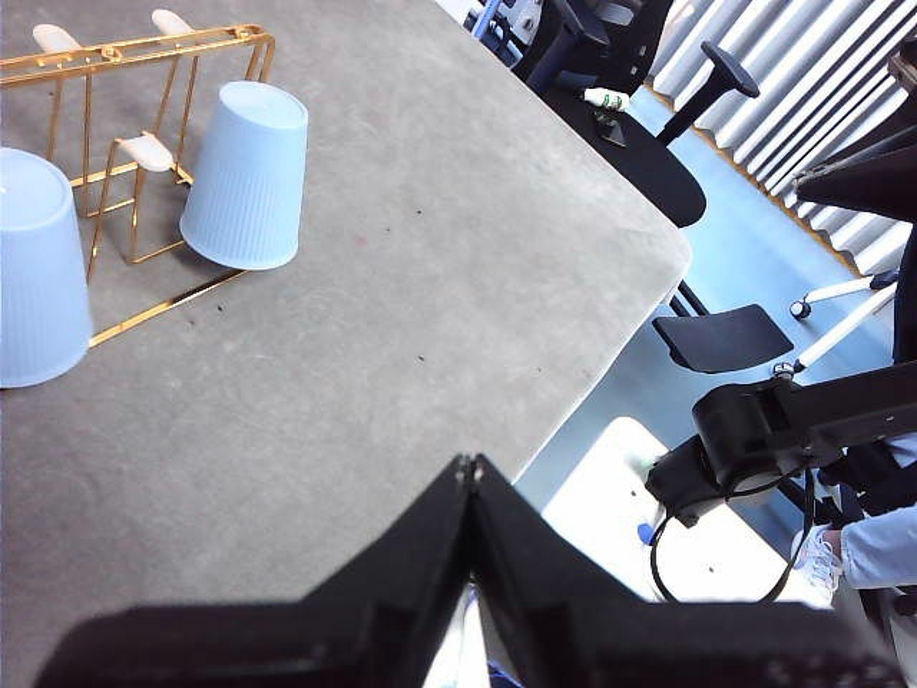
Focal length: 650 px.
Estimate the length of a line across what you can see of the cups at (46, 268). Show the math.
True size: about 12.3 cm
Edge pixels: (46, 161), (46, 380)
Size in pixels = 380 - 161 = 219 px
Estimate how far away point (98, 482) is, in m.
0.388
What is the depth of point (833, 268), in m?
3.035
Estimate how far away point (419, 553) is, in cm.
9.0
